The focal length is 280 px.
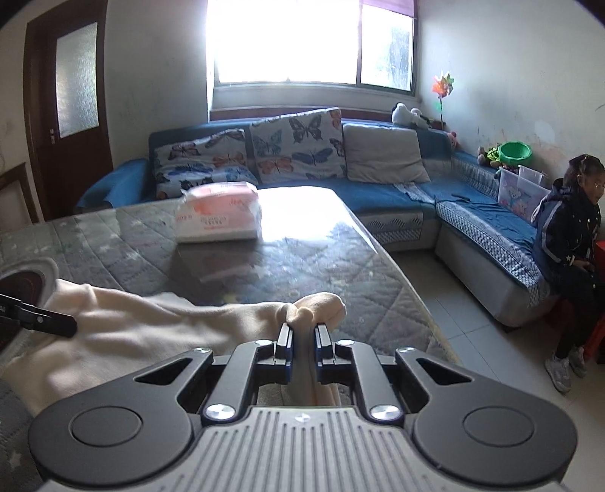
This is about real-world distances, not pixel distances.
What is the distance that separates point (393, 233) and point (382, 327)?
1328mm

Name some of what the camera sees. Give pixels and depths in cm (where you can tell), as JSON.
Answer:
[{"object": "blue corner sofa", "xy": [378, 189], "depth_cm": 161.8}, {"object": "cream garment", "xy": [144, 326], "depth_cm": 21.2}, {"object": "seated person", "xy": [567, 242]}]

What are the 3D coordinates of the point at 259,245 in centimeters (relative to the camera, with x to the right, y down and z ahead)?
(-5.6, -2.3, 37.0)

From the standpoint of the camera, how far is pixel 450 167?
1929 millimetres

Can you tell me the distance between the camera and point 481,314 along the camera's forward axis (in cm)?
117.2

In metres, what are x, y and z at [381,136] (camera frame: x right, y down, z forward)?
(0.548, -0.872, 1.747)

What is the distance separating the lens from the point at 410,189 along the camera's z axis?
1628 millimetres

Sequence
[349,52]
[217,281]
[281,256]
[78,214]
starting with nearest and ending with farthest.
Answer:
[217,281] < [281,256] < [78,214] < [349,52]

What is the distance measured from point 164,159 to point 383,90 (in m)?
2.160

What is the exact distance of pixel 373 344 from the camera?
0.231 metres

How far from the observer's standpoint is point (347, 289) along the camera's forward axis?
0.968ft

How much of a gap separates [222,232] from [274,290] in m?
0.129

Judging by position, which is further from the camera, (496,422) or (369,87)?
(369,87)

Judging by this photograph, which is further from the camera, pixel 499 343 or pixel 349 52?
pixel 349 52

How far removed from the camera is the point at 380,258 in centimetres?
34.9

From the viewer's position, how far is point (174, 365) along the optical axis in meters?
0.078

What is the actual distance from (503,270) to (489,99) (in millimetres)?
1472

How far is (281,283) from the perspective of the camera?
304mm
